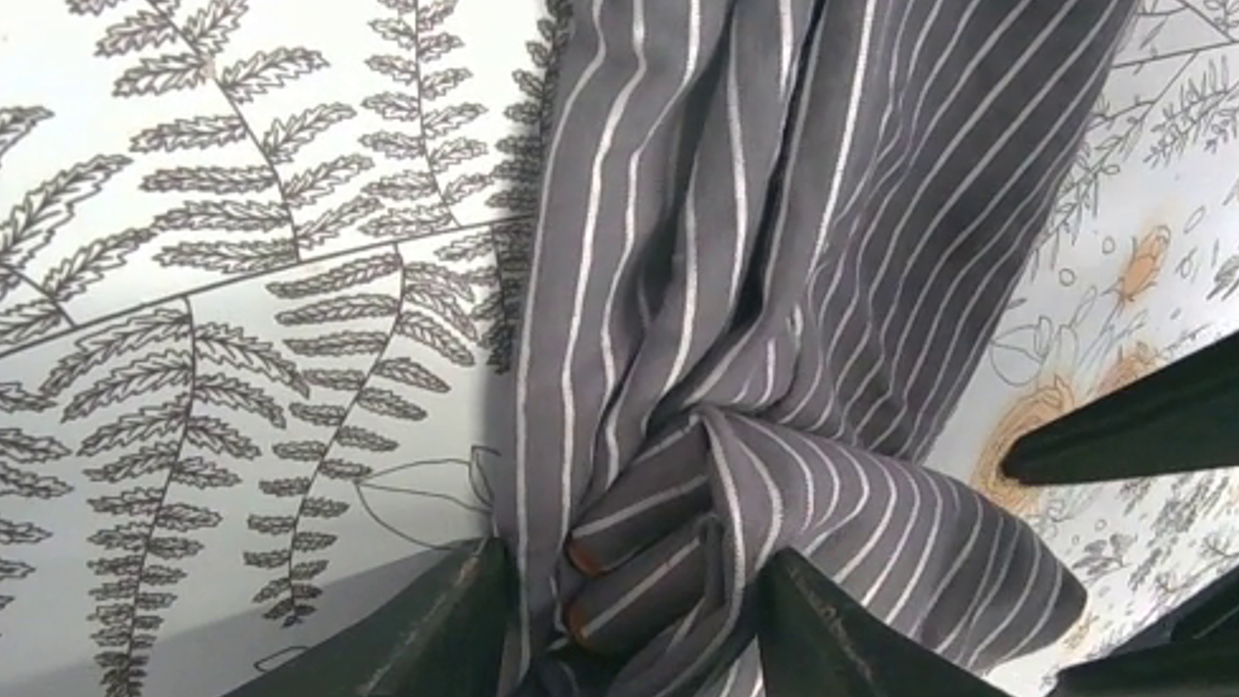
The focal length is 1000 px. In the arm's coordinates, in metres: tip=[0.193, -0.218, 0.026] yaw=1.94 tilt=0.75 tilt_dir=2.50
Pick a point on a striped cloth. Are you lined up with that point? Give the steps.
Striped cloth: at (847, 31)
Spot straight below the gripper: (624, 565)
Error right in the picture ~ 0.034 m
Error up in the picture ~ 0.072 m
Picture right, in the arm's axes = (cos(yaw), sin(yaw)) = (cos(1.94), sin(1.94)) = (-0.361, 0.933)
Picture up, in the arm's axes = (-sin(yaw), cos(yaw)) = (-0.933, -0.361)
Move = error right * picture right + error up * picture up = 0.034 * (-0.361, 0.933) + 0.072 * (-0.933, -0.361) = (-0.079, 0.006) m
Goal = tip + move = (0.193, -0.218) + (-0.079, 0.006) = (0.114, -0.212) m
Distance to move = sqrt((-0.079)**2 + 0.006**2) = 0.079 m
Lined up (within 0.02 m)? 0.079 >= 0.02, so no
